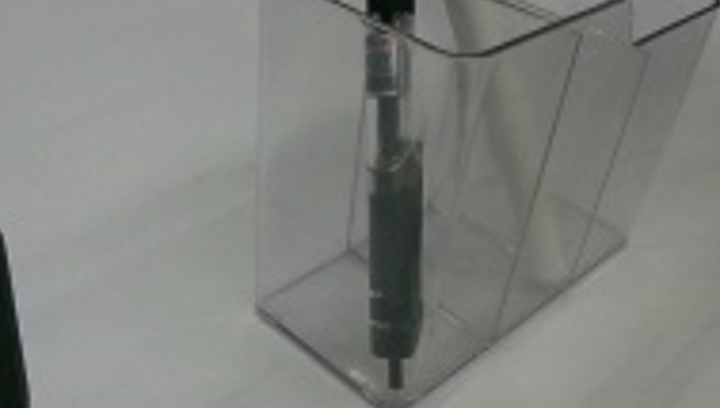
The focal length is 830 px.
The spot at x=615, y=303: how much farther than the black pen at x=390, y=165? (Unit: centimetres) Answer in JSON.
Answer: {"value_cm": 8.3}
What distance separates the spot at x=565, y=89 from the camera? (Unit: centimetres) Answer in JSON.
Answer: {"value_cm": 19.3}
The spot at x=569, y=356 — depth? (Unit: centimetres) Answer in JSON.
Answer: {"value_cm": 24.1}
Is the separation between the spot at x=489, y=177 and the camera under 10cm? Answer in JSON.
Answer: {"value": false}
What's the extra depth of the spot at x=440, y=36 beyond the spot at x=432, y=188? (Unit: centimetres) Answer in JSON.
Answer: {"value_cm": 6.5}
How far from the black pen at x=390, y=165 is the spot at x=432, y=188? (Unit: centimetres) Answer in JSON.
Answer: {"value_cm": 1.0}
The spot at x=634, y=59 closer than 50cm to the lens? Answer in JSON.
Answer: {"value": true}
